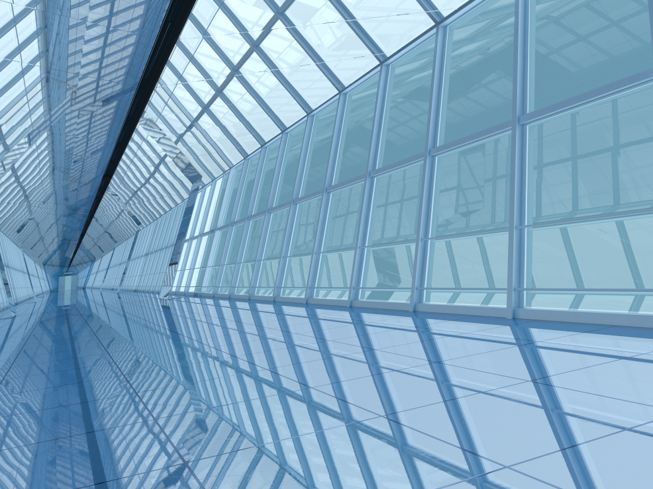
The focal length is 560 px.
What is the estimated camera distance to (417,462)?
2.61m

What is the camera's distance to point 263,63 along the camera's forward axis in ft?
28.3

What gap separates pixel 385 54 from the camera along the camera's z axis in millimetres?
10245

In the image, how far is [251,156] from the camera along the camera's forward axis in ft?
64.5

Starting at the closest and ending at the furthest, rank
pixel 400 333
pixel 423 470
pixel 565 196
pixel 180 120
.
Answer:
pixel 423 470
pixel 400 333
pixel 180 120
pixel 565 196

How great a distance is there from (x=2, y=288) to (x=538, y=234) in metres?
39.4

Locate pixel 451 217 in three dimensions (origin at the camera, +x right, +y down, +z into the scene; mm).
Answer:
(9133, -1966, 42453)

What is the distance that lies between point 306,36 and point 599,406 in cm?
623

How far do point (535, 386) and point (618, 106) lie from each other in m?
55.8

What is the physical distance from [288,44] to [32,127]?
6.28m

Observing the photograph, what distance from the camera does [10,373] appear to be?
6427 mm

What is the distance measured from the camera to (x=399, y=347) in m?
5.50

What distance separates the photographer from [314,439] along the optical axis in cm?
306

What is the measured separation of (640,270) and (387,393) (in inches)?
2110

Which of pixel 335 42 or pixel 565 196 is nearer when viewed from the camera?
pixel 335 42

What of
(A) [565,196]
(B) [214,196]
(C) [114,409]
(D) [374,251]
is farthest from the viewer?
(A) [565,196]

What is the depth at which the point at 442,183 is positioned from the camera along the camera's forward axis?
42.5 m

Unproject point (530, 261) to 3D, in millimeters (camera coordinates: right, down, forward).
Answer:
(16038, 1209, 46616)

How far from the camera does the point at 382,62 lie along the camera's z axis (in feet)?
35.6

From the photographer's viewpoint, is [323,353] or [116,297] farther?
[116,297]

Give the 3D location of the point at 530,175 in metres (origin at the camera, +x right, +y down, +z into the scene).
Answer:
(17.19, -5.66, 47.75)

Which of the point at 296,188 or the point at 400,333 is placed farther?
the point at 296,188

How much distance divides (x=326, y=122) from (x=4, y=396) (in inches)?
1348
